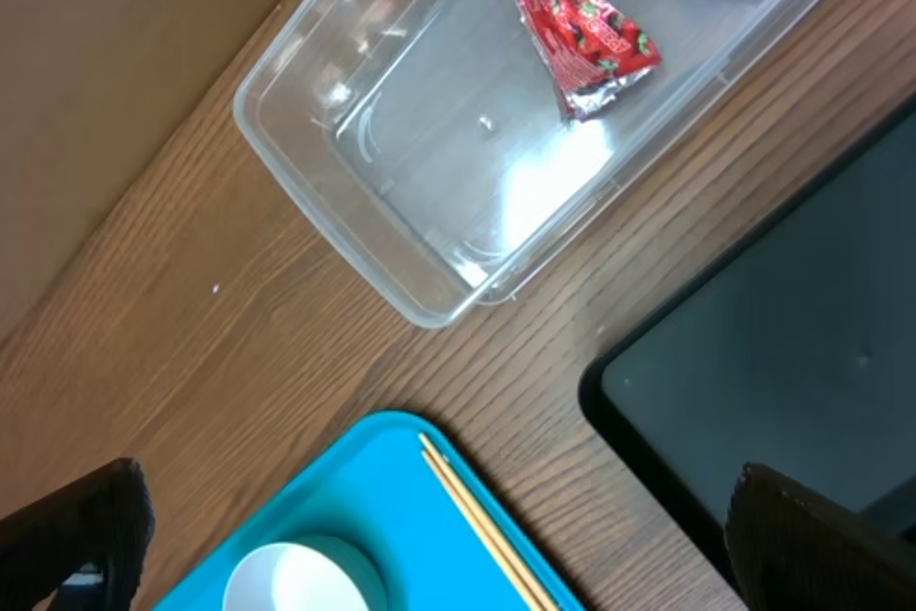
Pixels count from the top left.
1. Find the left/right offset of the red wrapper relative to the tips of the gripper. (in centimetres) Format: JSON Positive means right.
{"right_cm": 9.4}
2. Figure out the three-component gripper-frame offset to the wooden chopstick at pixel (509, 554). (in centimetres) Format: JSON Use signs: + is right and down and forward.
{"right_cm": 4.7, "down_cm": 26.4, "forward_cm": 21.5}
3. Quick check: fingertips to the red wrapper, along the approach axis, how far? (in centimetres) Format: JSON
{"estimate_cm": 31.2}
